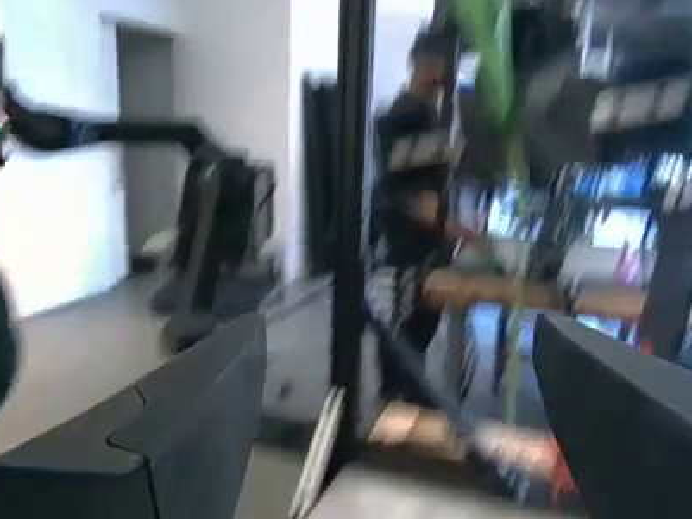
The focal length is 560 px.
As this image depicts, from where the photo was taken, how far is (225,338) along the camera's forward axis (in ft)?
0.301

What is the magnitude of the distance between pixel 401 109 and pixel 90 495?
33.6cm

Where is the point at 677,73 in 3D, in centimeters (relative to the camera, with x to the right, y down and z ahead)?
(17.6, -9.9, 28.9)

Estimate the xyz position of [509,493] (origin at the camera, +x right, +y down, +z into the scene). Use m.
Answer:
(0.198, 0.283, 0.675)

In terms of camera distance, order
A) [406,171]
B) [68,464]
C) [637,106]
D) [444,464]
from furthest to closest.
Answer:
[444,464]
[406,171]
[637,106]
[68,464]

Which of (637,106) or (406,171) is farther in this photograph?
(406,171)

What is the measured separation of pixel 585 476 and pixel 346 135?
2.087 feet

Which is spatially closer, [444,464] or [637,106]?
[637,106]

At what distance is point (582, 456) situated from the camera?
0.090m

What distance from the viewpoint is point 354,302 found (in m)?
0.709

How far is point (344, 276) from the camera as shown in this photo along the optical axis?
0.707 metres

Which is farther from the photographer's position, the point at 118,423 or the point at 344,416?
the point at 344,416

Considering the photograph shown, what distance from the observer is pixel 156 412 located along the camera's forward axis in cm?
6.7

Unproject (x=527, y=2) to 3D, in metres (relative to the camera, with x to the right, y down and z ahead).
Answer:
(0.105, -0.149, 0.318)

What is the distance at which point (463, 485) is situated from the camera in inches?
27.41

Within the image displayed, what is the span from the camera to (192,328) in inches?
32.87

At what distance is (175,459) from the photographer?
64mm

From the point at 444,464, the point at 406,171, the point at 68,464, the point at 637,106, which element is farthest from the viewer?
the point at 444,464

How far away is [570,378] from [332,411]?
2.188 feet

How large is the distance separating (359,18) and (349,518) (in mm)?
599

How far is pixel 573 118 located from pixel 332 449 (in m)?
0.570

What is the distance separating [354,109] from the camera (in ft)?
2.281

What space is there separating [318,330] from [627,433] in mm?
3594
